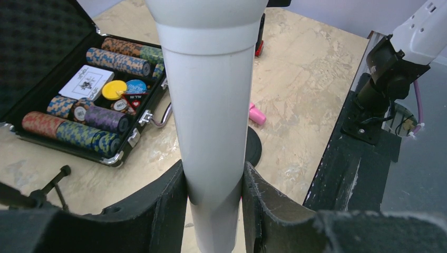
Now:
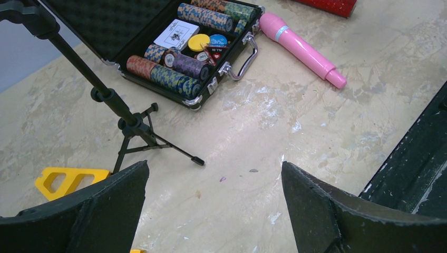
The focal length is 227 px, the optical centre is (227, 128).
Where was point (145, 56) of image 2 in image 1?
[49, 111]
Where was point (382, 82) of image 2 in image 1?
[296, 114]
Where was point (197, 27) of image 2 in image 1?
[111, 73]
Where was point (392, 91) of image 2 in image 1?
[304, 121]
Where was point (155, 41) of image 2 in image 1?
[60, 92]
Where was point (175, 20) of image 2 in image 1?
[85, 66]
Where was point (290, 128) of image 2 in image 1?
hidden
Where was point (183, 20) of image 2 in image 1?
[94, 66]
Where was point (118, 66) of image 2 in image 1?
[10, 126]
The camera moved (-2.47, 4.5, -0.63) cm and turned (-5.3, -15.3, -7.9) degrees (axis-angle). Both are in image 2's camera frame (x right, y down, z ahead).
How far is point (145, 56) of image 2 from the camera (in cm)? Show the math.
In image 1: (49, 111)
Lens distortion: small
Corrected for the turn = (49, 111) rotated by (5.3, 15.3, 7.9) degrees = (134, 76)
Shift in y = 76 - 56 = 20 px
Pixels from centre = 76 - 128 = -52 px
Depth = (focal length * move down - pixels from centre * move ahead) / shift = (227 * 4.5 - (-52) * (-0.63)) / 20 = (1021.5 - 32.76) / 20 = 988.74 / 20 = 49.4 cm
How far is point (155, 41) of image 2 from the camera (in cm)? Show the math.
In image 1: (60, 92)
Lens distortion: small
Corrected for the turn = (60, 92) rotated by (5.3, 15.3, 7.9) degrees = (144, 60)
Shift in y = 60 - 41 = 19 px
Pixels from centre = 60 - 128 = -68 px
Depth = (focal length * move down - pixels from centre * move ahead) / shift = (227 * 4.5 - (-68) * (-0.63)) / 19 = (1021.5 - 42.84) / 19 = 978.66 / 19 = 51.5 cm
